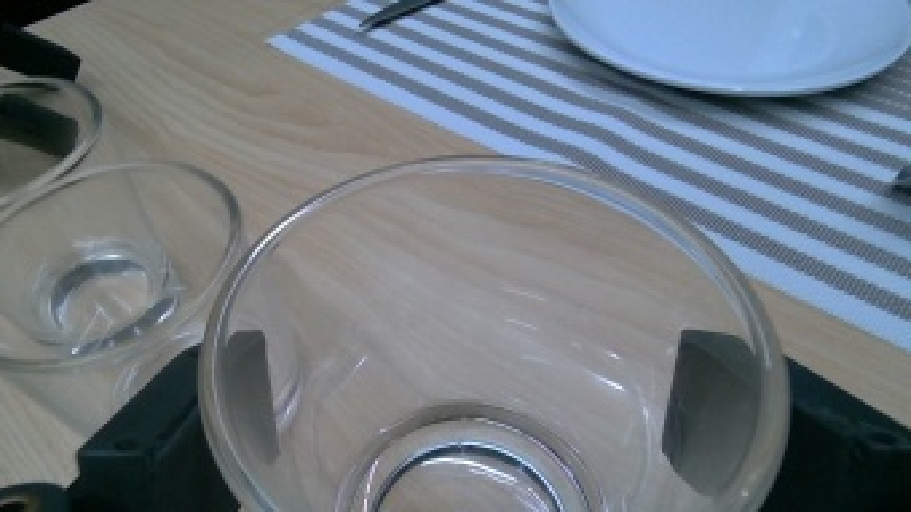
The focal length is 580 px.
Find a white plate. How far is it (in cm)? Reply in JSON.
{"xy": [740, 46], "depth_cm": 33.8}
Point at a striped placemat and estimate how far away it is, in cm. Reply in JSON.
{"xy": [773, 167], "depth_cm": 27.8}
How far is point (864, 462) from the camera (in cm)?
6.3
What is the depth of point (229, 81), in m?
0.359
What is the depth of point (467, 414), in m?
0.148
